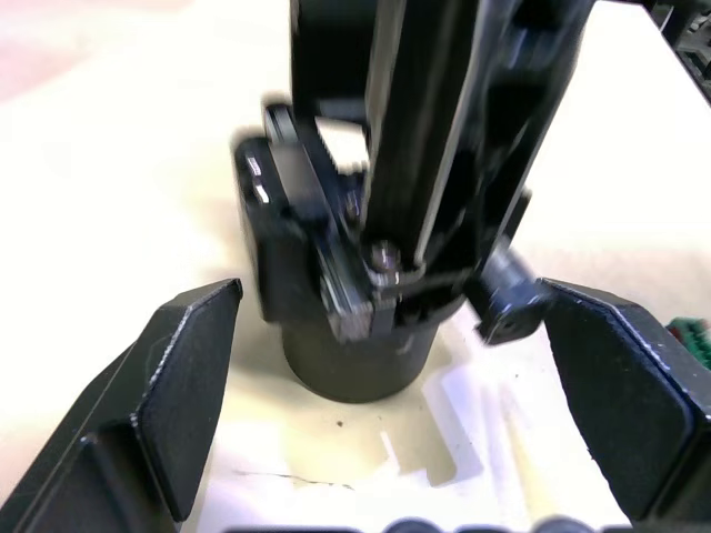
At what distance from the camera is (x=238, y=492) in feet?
0.34

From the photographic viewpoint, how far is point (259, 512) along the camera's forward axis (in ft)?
0.33

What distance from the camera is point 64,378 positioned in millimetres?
121

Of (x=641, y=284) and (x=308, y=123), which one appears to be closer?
(x=308, y=123)

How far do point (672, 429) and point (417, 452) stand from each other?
0.217ft

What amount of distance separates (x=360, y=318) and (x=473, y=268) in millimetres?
24

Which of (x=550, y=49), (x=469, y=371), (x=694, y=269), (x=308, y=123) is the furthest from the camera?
(x=694, y=269)

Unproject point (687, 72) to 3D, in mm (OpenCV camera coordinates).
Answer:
(236, -136, 310)

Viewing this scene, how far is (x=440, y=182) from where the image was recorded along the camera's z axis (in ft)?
0.21

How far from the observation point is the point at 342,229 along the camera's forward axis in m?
0.08

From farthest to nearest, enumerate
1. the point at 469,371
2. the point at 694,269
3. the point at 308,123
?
the point at 694,269 → the point at 469,371 → the point at 308,123

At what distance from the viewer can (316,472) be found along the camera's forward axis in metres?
0.11

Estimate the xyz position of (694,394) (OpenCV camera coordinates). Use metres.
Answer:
(0.047, 0.018, 0.061)

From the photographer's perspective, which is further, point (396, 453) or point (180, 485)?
point (396, 453)

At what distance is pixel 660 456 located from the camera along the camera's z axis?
0.208 feet

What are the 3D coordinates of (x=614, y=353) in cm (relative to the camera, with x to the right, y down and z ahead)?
(4.3, 1.5, 7.2)

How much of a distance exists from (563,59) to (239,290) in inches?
2.92

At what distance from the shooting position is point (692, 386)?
62mm

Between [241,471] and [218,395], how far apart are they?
0.03 meters

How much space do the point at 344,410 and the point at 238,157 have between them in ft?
0.24

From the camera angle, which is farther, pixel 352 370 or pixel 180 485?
pixel 352 370

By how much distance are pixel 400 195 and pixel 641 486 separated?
0.06m

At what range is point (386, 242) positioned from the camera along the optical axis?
7.5 centimetres
